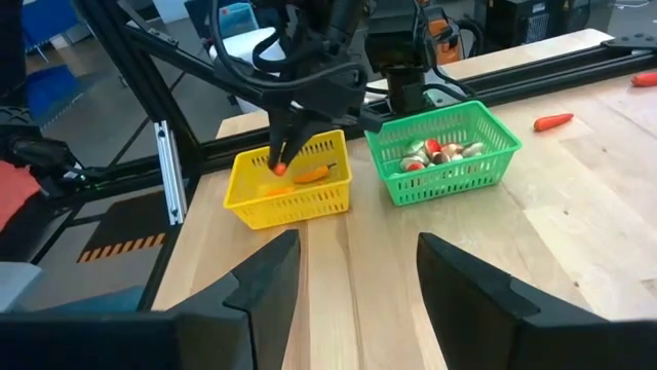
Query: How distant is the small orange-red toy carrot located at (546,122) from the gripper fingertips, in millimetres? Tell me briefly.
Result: 435 millimeters in a straight line.
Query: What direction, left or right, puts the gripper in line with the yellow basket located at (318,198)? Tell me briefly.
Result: For the yellow basket, it's left.
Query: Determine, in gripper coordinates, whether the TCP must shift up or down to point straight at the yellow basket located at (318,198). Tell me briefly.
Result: Move down.
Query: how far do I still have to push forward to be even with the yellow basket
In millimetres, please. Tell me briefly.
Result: 259 millimeters along the approach axis.
